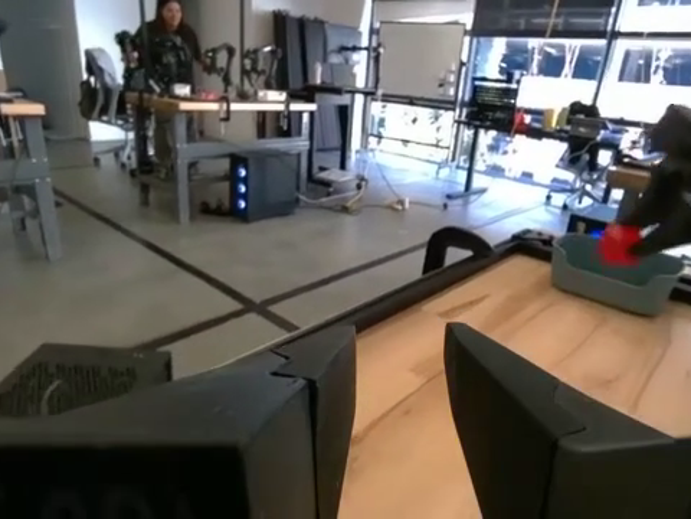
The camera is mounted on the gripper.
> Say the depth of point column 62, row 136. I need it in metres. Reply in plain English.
It's roughly 4.30 m from the lens.
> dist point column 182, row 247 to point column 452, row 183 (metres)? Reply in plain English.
I'd say 2.95 m.
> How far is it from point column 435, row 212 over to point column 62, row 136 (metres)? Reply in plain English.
It comes to 3.46 m.
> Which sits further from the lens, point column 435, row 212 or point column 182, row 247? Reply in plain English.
Point column 435, row 212 is more distant.
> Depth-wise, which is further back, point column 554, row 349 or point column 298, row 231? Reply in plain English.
Point column 298, row 231 is farther.
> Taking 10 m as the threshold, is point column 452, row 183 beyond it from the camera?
No
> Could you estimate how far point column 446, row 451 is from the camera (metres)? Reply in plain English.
That's 0.34 m.
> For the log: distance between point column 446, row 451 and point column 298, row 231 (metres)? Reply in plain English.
Looks like 3.11 m.
